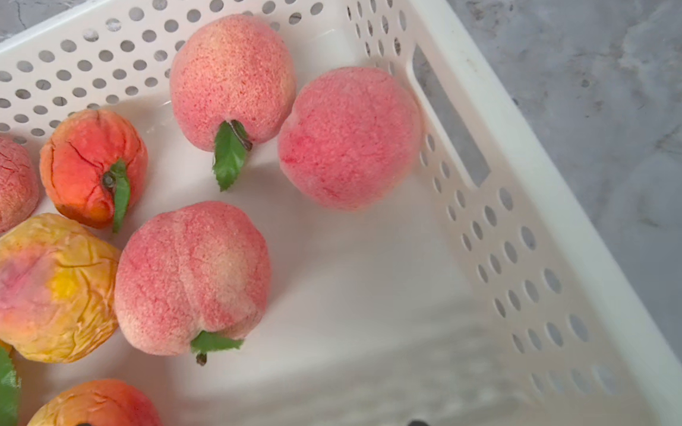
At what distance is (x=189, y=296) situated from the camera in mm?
153

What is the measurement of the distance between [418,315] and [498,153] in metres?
0.09

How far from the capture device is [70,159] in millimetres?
190

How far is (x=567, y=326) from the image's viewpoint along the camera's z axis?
0.16 meters

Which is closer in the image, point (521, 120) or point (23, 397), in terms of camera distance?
point (521, 120)

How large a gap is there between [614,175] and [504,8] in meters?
0.12

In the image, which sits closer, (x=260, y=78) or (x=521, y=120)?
(x=521, y=120)

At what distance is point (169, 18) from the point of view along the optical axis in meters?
0.21

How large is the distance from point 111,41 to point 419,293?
0.711ft

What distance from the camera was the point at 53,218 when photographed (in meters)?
0.18

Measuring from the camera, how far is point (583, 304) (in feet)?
0.48

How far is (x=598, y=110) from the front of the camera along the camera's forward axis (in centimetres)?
25.3

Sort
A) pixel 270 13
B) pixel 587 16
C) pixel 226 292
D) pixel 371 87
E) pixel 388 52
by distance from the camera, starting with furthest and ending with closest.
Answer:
pixel 587 16, pixel 270 13, pixel 388 52, pixel 371 87, pixel 226 292

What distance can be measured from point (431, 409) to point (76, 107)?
0.26 m

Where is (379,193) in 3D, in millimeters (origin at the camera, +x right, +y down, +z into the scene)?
(15, -8, 186)

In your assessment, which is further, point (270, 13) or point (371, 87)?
point (270, 13)

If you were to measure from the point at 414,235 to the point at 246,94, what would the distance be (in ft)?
0.37

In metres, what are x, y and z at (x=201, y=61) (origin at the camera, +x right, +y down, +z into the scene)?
(-0.073, -0.074, 0.198)

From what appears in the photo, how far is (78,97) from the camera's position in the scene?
0.23m

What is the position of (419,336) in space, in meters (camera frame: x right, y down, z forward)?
(0.036, 0.057, 0.211)

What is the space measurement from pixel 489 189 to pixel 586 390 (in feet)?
0.23

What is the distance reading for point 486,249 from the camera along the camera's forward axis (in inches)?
7.59

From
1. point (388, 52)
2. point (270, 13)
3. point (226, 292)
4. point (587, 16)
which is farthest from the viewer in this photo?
point (587, 16)
